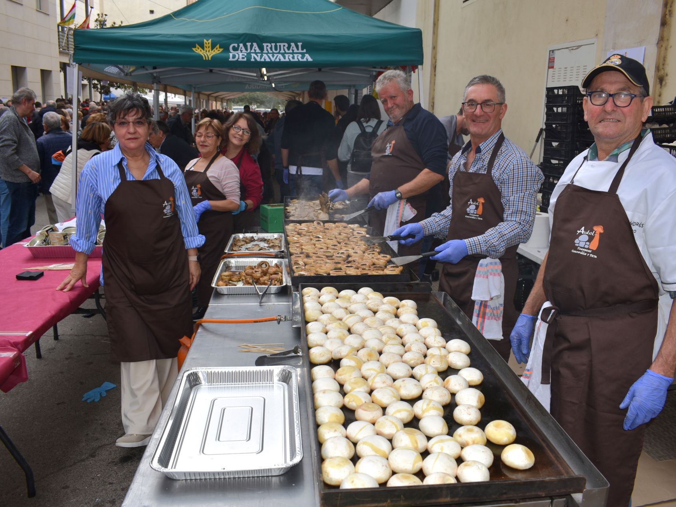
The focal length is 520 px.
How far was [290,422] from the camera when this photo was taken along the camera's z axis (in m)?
1.76

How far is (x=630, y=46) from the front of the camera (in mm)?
4737

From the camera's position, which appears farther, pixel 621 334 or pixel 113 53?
pixel 113 53

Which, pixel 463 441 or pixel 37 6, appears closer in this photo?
pixel 463 441

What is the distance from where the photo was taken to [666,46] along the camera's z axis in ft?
14.2

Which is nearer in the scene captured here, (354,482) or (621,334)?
(354,482)

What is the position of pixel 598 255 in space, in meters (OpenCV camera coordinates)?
(1.01, 0.01, 2.01)

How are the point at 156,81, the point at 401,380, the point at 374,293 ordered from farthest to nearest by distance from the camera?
1. the point at 156,81
2. the point at 374,293
3. the point at 401,380

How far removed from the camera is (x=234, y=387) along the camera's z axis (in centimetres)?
200

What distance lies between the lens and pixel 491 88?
114 inches

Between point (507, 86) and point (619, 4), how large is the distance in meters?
2.63

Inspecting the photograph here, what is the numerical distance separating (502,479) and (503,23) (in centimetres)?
780

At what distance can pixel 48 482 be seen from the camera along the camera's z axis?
3.17m

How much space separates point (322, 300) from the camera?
2.72m

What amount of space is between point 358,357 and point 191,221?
67.4 inches

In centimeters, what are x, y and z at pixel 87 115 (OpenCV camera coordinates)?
(-651, -360, 1381)

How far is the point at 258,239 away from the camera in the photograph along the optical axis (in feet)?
15.0

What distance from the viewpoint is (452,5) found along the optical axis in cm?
1000

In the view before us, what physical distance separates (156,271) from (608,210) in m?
2.42

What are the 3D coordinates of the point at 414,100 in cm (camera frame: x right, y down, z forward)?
(177, -352, 1198)

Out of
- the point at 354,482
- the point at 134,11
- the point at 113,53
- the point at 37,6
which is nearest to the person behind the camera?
the point at 354,482

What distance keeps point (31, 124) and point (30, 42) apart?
16679 mm

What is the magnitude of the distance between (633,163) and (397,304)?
1.22 metres
